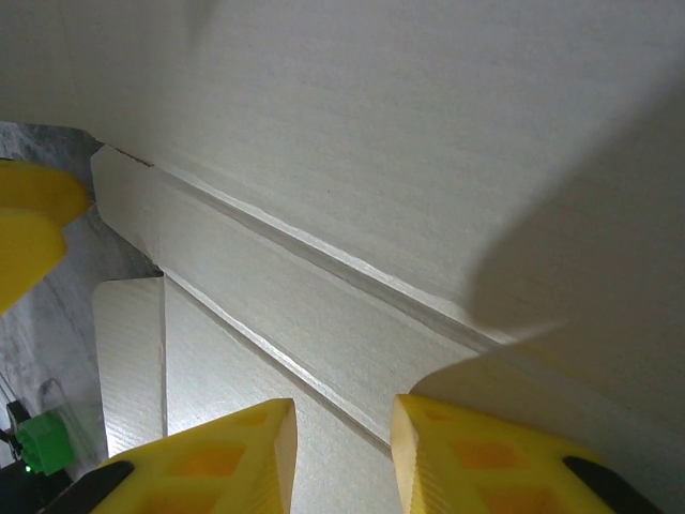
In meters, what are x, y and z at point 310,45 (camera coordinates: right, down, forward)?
(-0.007, -0.045, 0.088)

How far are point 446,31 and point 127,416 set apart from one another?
0.750 ft

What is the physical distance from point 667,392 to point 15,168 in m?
0.211

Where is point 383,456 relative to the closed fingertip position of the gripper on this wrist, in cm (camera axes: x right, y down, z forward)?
(0.9, 1.3, 0.9)

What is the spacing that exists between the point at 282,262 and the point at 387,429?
0.049m

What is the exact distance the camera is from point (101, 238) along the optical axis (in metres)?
0.187

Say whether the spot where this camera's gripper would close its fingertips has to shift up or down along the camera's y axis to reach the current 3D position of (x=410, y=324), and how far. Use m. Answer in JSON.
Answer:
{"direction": "up", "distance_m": 0.021}

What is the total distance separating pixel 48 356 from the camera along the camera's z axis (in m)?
0.301

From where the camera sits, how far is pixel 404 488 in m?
0.086

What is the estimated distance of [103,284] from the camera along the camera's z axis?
194mm

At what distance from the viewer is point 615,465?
0.224 feet

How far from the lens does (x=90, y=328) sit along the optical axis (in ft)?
0.742

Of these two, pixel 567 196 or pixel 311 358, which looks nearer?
pixel 567 196

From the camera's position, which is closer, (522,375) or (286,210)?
(522,375)

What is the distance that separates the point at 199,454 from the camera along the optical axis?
7.1 cm

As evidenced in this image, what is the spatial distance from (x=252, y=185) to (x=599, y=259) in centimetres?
8.2

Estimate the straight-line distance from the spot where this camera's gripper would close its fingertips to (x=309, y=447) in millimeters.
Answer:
36

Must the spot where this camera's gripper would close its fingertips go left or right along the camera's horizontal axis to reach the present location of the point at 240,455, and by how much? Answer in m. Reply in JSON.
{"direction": "left", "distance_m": 0.018}

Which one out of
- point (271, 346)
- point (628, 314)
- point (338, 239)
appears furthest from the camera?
point (271, 346)

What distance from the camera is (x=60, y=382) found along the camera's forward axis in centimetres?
29.8

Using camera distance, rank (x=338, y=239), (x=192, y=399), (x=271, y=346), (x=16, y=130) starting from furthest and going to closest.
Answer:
1. (x=16, y=130)
2. (x=192, y=399)
3. (x=271, y=346)
4. (x=338, y=239)

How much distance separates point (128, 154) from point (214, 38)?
2.63 inches

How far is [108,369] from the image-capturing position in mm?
217

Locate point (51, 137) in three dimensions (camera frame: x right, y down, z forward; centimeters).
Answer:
(-14.1, -5.8, 19.9)

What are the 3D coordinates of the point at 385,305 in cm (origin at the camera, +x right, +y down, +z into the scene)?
(0.9, 1.1, 9.1)

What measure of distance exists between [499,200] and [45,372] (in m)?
0.372

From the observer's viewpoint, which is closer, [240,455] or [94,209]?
[240,455]
